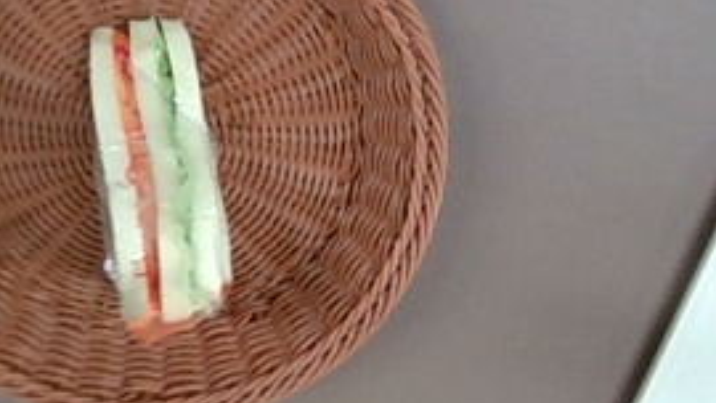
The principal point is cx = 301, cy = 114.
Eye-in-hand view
[request] What translation vector, in inches, points from the camera to the sandwich? Axes: x right, y down, z forward.
[reply] (-2.3, 2.0, 17.6)
